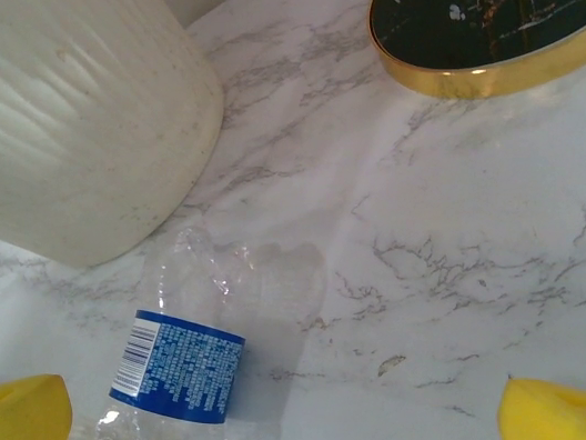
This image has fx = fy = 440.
1. At what distance from the camera does the cream bin near (49, 107) appear (mm)? Reply in plain English.
230 mm, roughly.
2. So how far away from us is the blue wrapper near (193, 390) in this picture (mm)? Reply in plain English.
The camera is 192 mm from the blue wrapper near (193, 390).
3. I'd like the distance from the camera to the point at (13, 117). Answer in mm. Reply in plain English.
Around 224 mm.
4. Which is nearest the camera out of the point at (421, 280) and the point at (128, 195)? Reply in plain English.
The point at (421, 280) is nearer the lens.
5. Is the point at (342, 32) in excess of 600 mm from the lens?
no
6. Depth of the point at (148, 249) from the viewer (mm)? Reply in plain English.
320 mm or so.
7. What depth would a depth sensor at the camera report for the point at (349, 255) (mm)? Reply in plain English.
233 mm from the camera.
